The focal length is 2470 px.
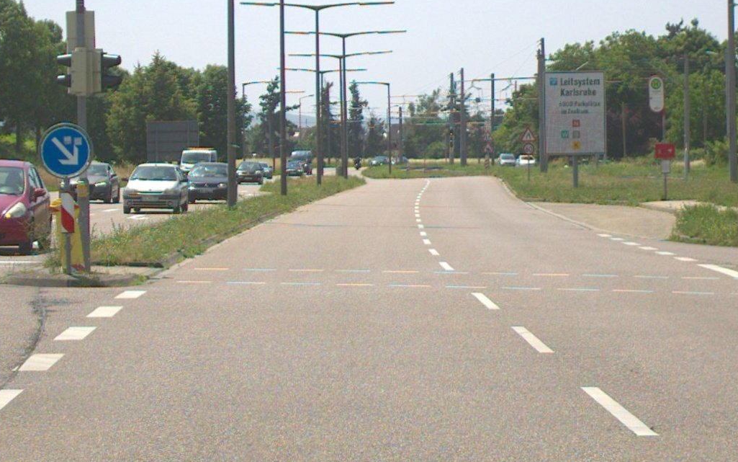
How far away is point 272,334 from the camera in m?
21.5

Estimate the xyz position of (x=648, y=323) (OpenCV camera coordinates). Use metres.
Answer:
(2.60, 0.86, 22.99)

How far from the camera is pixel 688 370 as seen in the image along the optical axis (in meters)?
18.3

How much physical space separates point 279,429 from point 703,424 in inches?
98.7

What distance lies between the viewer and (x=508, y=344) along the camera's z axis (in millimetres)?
20244

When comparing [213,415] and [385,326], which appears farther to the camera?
[385,326]

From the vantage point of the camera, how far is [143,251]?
35.4 m

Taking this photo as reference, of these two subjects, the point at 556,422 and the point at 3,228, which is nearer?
the point at 556,422

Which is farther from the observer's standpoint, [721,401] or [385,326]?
[385,326]

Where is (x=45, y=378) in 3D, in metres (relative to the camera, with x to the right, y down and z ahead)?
(-2.27, 1.02, 17.28)

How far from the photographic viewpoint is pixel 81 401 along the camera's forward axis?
1570cm

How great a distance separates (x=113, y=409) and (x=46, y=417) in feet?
1.70

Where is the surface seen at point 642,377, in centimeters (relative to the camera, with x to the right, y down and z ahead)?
(195, 104, 1760)

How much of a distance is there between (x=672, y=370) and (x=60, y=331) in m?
5.92

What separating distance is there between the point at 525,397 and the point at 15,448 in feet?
13.6

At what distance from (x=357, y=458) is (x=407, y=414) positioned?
2311 millimetres

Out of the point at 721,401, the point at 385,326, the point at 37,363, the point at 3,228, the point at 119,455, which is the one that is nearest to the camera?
the point at 119,455

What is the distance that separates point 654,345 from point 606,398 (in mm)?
4641

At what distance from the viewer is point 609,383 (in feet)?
56.3

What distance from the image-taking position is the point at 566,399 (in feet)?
52.0

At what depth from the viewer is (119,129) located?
99.6 ft

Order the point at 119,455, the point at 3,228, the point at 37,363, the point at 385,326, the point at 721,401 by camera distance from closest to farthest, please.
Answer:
the point at 119,455 → the point at 721,401 → the point at 37,363 → the point at 385,326 → the point at 3,228

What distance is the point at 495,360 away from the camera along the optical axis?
740 inches
